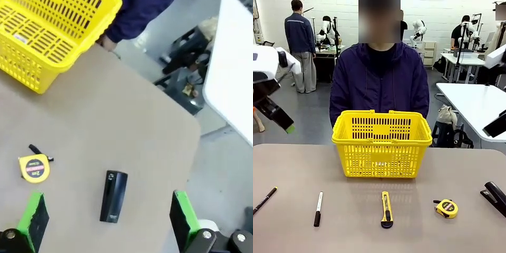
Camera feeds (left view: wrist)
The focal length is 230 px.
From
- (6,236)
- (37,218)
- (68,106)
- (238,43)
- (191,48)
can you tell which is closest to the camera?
(6,236)

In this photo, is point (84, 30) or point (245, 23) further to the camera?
point (245, 23)

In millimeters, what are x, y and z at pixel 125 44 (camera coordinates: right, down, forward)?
(-3, -709, 1920)

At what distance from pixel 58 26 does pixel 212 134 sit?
873 mm

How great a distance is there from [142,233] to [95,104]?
0.342 meters

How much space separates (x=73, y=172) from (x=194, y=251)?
0.438 m

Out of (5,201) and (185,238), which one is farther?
(5,201)

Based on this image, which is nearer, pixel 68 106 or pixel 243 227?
pixel 68 106

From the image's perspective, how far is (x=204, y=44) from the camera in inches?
71.43

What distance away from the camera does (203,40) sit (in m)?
1.800

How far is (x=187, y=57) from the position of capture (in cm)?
182.6

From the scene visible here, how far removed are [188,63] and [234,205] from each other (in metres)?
1.387

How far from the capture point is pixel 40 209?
11.7 cm

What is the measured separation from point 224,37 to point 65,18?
2.820 feet

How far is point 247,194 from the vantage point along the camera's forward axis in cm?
211.3

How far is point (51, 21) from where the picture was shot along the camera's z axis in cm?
55.3

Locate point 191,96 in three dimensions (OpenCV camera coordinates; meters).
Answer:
(0.439, -0.202, 1.495)

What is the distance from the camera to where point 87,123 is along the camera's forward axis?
1.785ft

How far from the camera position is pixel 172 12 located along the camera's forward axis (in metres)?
2.448

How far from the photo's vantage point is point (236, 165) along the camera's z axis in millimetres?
2139

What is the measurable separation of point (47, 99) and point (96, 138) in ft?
0.488

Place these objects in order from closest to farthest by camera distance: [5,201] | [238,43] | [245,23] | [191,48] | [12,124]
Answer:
[5,201], [12,124], [238,43], [245,23], [191,48]

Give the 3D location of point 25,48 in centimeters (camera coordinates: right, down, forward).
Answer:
(-15.4, -12.2, 31.8)
